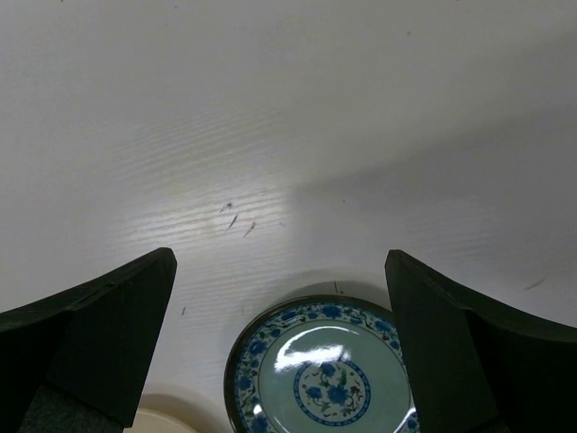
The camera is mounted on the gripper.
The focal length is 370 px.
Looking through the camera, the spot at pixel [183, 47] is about 248 mm away.
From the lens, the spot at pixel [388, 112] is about 227 mm away.
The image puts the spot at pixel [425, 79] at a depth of 220 mm.
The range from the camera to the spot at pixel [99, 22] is 258 mm.
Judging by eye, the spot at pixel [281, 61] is 236 mm from the camera.
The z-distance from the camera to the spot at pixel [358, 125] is 232 mm.
